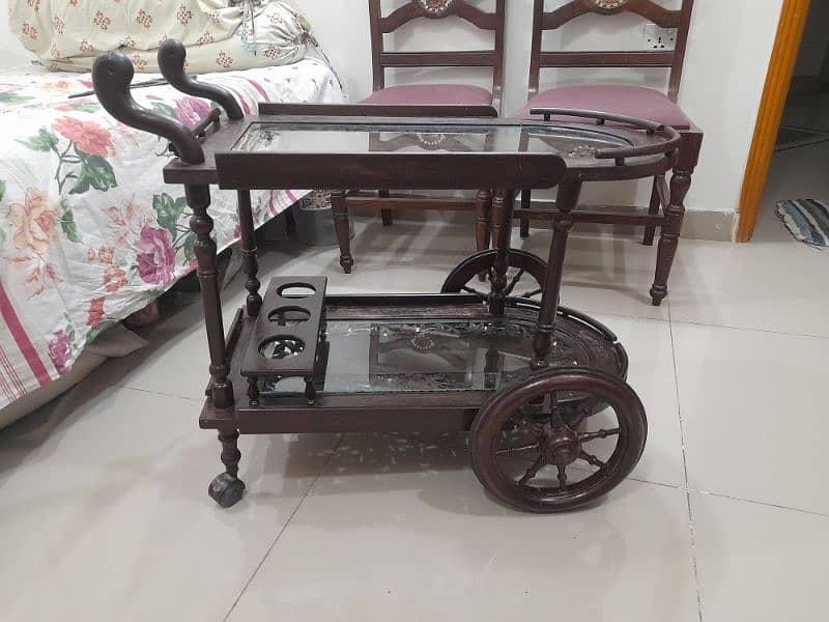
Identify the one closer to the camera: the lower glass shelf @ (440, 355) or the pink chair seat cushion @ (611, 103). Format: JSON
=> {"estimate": "lower glass shelf"}
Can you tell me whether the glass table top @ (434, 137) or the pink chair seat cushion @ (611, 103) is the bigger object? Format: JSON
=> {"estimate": "glass table top"}
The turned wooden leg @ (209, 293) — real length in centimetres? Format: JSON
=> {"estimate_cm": 35}
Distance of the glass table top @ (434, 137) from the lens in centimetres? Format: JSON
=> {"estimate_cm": 138}
